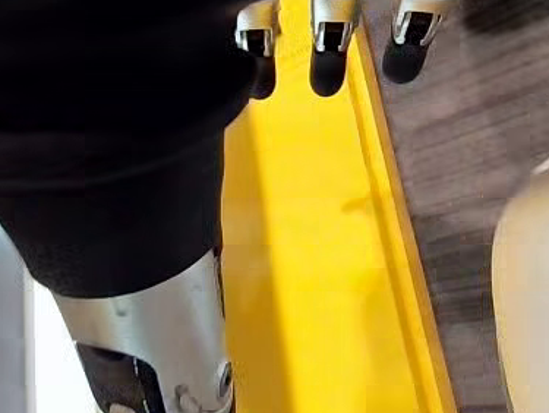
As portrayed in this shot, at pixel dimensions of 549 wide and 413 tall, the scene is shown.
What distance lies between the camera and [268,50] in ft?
0.50

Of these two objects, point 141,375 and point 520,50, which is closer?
point 141,375

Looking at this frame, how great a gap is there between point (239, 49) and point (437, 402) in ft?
1.41

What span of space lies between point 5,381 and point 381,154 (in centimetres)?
81.0

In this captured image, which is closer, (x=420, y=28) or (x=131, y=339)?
(x=131, y=339)

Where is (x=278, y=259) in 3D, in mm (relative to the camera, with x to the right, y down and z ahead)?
(6, 58, 490)

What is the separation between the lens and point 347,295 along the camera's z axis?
0.45 meters

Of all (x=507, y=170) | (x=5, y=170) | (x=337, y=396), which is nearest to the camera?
(x=5, y=170)

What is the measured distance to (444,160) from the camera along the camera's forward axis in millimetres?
610

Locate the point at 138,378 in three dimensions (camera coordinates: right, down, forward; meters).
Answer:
(-0.020, 0.025, 0.064)

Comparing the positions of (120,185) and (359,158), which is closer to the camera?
(120,185)

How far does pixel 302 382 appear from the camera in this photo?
460mm

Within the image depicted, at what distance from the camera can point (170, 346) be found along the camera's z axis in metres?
0.06

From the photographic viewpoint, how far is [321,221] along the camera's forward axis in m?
0.47

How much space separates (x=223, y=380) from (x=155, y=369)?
0.02 m

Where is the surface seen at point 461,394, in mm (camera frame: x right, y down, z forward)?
(235, 235, 565)

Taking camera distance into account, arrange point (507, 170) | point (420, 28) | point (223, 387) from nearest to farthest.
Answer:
point (223, 387)
point (420, 28)
point (507, 170)

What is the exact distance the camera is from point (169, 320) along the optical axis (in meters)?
0.06

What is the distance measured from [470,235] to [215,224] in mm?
582

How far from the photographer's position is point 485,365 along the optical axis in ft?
1.82

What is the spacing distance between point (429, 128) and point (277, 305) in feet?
1.11

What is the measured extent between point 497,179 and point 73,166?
0.61 metres

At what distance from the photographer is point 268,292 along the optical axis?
49.2 centimetres
